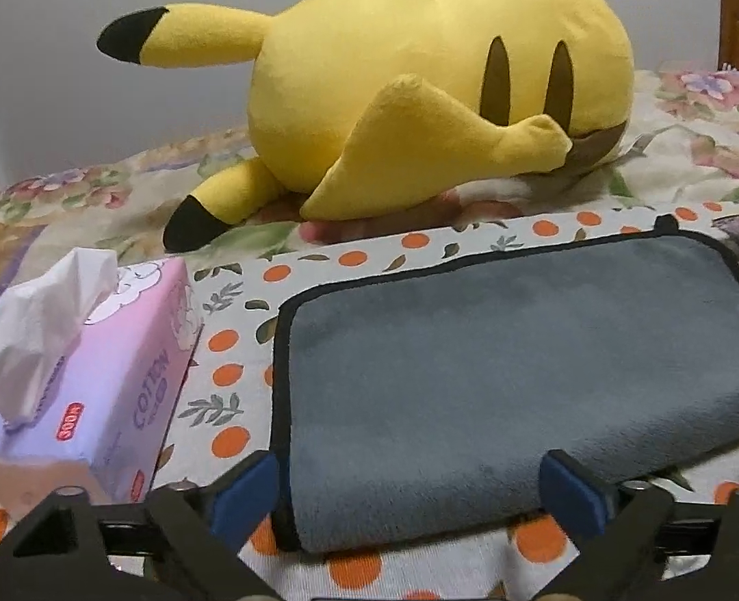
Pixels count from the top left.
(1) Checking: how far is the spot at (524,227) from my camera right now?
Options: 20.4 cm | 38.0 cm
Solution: 38.0 cm
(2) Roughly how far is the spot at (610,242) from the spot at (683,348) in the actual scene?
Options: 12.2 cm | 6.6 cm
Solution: 12.2 cm
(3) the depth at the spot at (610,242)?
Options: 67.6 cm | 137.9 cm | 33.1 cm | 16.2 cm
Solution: 33.1 cm
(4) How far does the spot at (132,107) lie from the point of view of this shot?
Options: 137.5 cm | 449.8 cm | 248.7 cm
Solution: 137.5 cm
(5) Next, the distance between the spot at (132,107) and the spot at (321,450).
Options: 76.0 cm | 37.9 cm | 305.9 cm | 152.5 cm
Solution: 152.5 cm
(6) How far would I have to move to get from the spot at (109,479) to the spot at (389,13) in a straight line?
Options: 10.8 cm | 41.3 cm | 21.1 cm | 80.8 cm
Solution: 41.3 cm
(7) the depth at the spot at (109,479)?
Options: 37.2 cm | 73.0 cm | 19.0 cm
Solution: 19.0 cm
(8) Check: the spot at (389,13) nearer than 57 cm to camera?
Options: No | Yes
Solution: Yes
